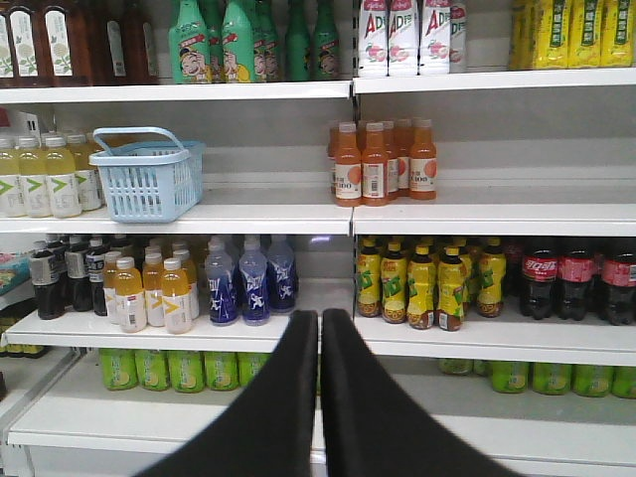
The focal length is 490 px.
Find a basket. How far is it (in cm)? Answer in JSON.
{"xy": [149, 174], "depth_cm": 105.3}
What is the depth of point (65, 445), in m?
1.249
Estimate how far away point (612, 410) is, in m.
1.259
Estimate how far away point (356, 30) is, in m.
1.185
